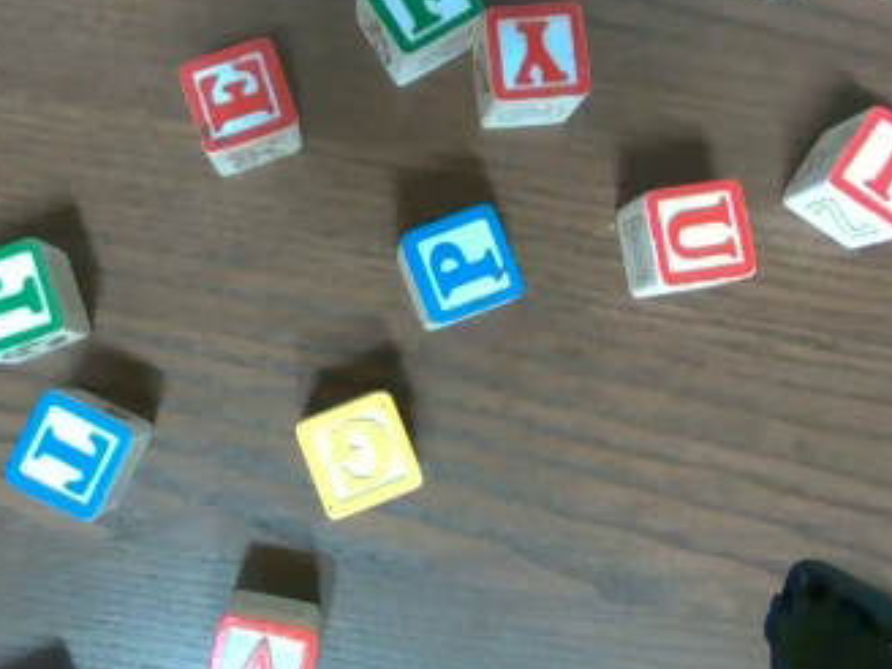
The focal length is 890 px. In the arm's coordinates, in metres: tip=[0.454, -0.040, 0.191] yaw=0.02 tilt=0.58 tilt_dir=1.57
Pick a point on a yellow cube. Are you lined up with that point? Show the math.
Yellow cube: at (365, 471)
Where the gripper would land: (325, 482)
Offset right in the picture ≈ 0.012 m
Offset up in the picture ≈ 0.004 m
Picture right, in the arm's axes = (cos(yaw), sin(yaw)) = (cos(0.02), sin(0.02)) = (1.000, 0.020)
Picture up, in the arm's axes = (-sin(yaw), cos(yaw)) = (-0.020, 1.000)
Move = offset right × picture right + offset up × picture up = 0.012 × (1.000, 0.020) + 0.004 × (-0.020, 1.000) = (0.012, 0.004) m
Target = tip + move = (0.454, -0.040) + (0.012, 0.004) = (0.466, -0.036) m
Distance to move = √(0.012² + 0.004²) = 0.013 m
Lined up (within 0.02 m)? 0.013 < 0.02, so yes
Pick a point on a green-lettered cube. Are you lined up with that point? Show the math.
Green-lettered cube: at (14, 284)
Where the gripper would land: (325, 482)
Offset right in the picture ≈ -0.094 m
Offset up in the picture ≈ 0.058 m
Picture right, in the arm's axes = (cos(yaw), sin(yaw)) = (cos(0.02), sin(0.02)) = (1.000, 0.020)
Picture up, in the arm's axes = (-sin(yaw), cos(yaw)) = (-0.020, 1.000)
Move = offset right × picture right + offset up × picture up = -0.094 × (1.000, 0.020) + 0.058 × (-0.020, 1.000) = (-0.095, 0.056) m
Target = tip + move = (0.454, -0.040) + (-0.095, 0.056) = (0.359, 0.016) m
Distance to move = √((-0.095)² + 0.056²) = 0.110 m
Lined up (within 0.02 m)? 0.110 ≥ 0.02, so no
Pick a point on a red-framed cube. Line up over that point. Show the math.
Red-framed cube: at (232, 80)
Where the gripper would land: (325, 482)
Offset right in the picture ≈ -0.030 m
Offset up in the picture ≈ 0.122 m
Picture right, in the arm's axes = (cos(yaw), sin(yaw)) = (cos(0.02), sin(0.02)) = (1.000, 0.020)
Picture up, in the arm's axes = (-sin(yaw), cos(yaw)) = (-0.020, 1.000)
Move = offset right × picture right + offset up × picture up = -0.030 × (1.000, 0.020) + 0.122 × (-0.020, 1.000) = (-0.032, 0.121) m
Target = tip + move = (0.454, -0.040) + (-0.032, 0.121) = (0.422, 0.081) m
Distance to move = √((-0.032)² + 0.121²) = 0.125 m
Lined up before the move (within 0.02 m)? 0.125 ≥ 0.02, so no
